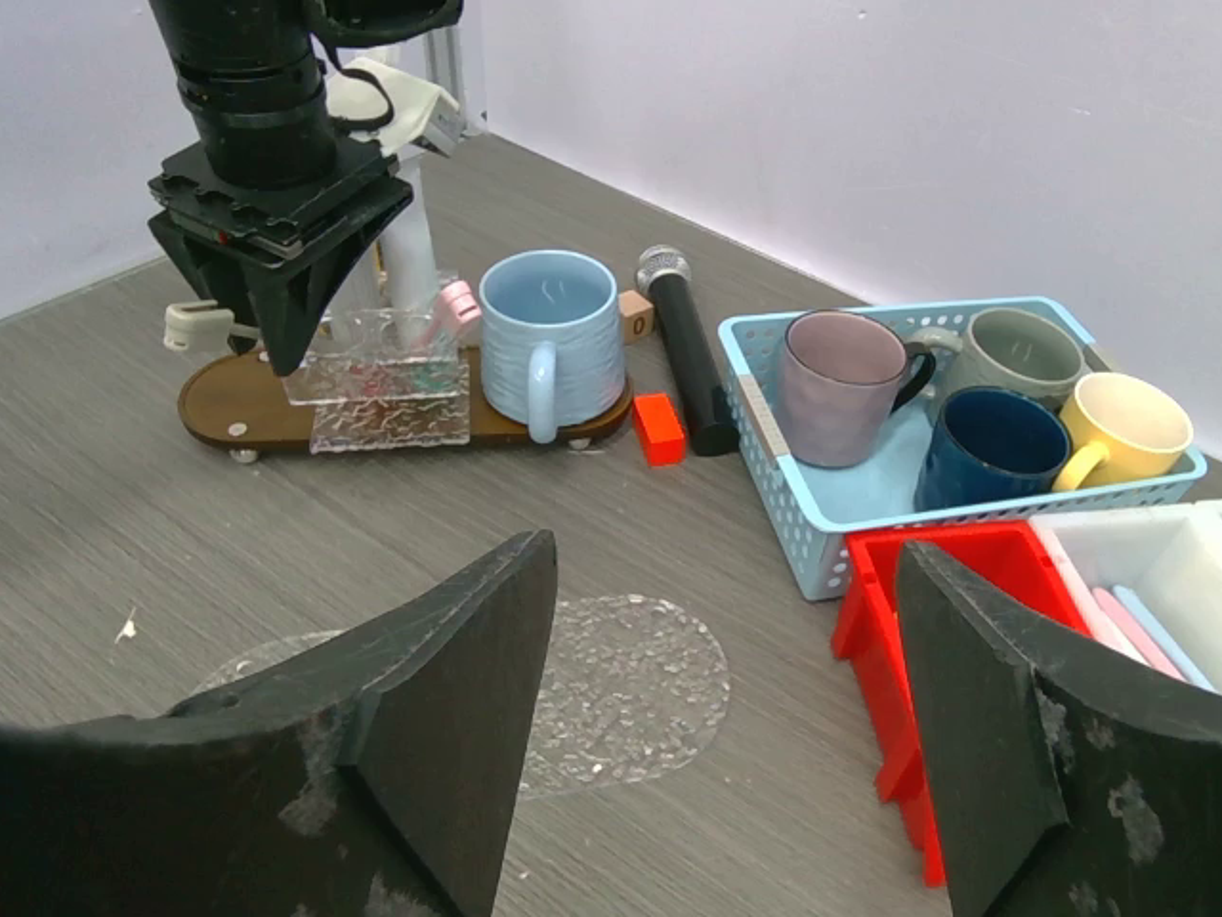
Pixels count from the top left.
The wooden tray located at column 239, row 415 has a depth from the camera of 22 inches.
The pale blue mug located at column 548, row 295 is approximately 4 inches in width.
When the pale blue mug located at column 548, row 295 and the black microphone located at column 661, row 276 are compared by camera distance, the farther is the black microphone.
